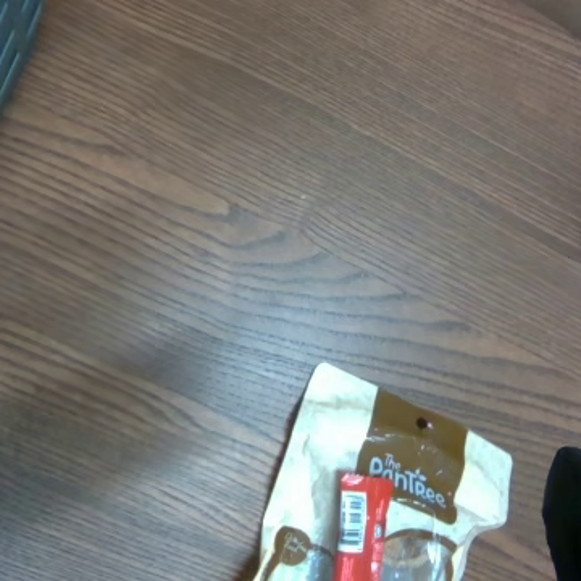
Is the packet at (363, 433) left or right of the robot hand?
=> I'm going with right.
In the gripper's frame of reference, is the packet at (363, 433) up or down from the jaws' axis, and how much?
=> Move the gripper 14.9 cm down.
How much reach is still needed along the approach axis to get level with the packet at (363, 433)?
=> That'd be 18.2 cm.
